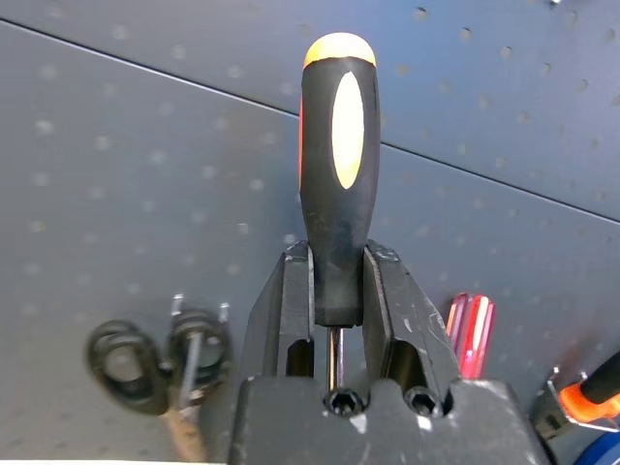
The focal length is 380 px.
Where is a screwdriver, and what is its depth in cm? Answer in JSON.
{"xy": [339, 108], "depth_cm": 10.6}
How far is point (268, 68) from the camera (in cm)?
17.3
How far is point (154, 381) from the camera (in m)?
0.186
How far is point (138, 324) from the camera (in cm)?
21.1
